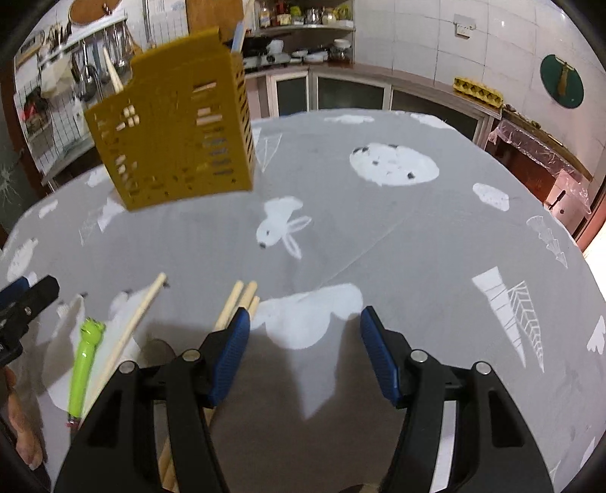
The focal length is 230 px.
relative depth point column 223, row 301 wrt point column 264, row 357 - 2.2 cm
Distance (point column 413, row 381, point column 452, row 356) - 6.6 cm
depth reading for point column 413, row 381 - 6.5 cm
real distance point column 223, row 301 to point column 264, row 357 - 4.5 cm
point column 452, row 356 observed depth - 10.6 cm
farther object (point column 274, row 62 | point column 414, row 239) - Point column 274, row 62
